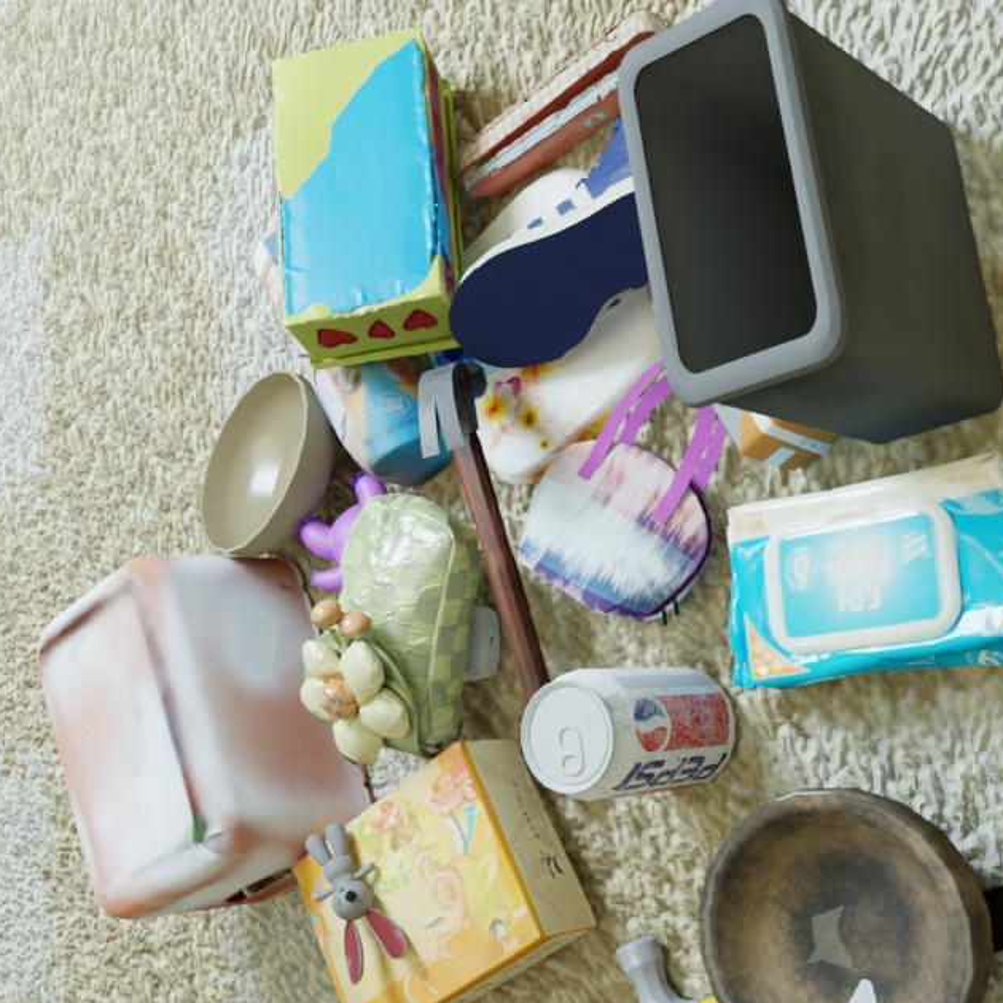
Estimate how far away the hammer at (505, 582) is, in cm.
97.8
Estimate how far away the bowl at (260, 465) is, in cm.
115.0
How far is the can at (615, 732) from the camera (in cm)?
89.9
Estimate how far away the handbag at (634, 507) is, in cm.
95.1
